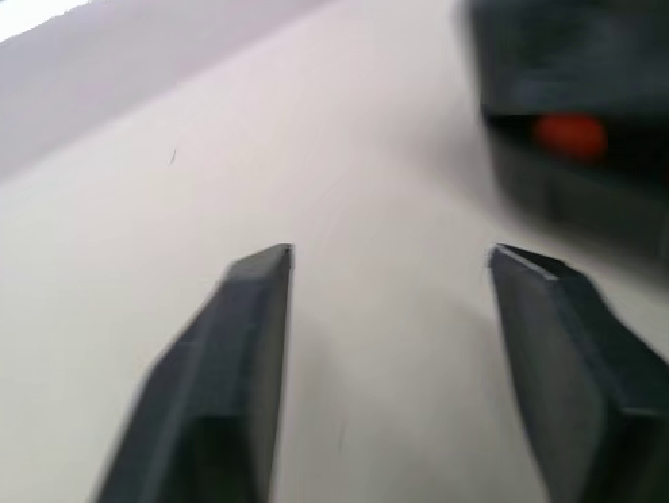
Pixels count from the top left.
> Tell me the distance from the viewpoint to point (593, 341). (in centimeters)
It's about 6.6 centimeters away.
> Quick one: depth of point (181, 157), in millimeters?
Looks like 220 millimeters.
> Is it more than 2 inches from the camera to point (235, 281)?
yes
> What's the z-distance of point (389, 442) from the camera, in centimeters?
Looks like 9.4 centimeters.
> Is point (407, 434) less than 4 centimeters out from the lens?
no
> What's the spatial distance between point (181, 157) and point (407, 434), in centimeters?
approx 16.3 centimeters
